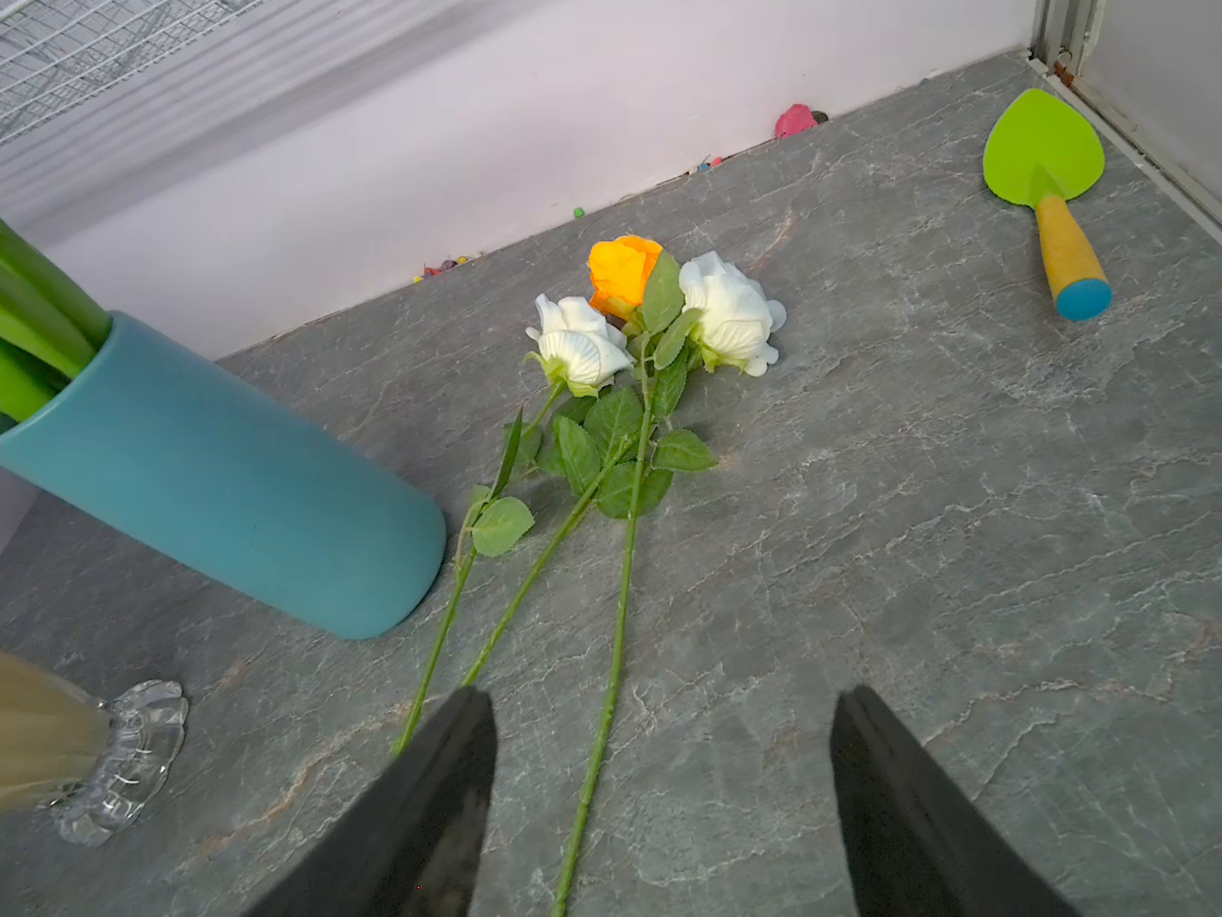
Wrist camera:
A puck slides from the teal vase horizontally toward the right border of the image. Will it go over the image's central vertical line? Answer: yes
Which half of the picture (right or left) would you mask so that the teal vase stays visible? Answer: right
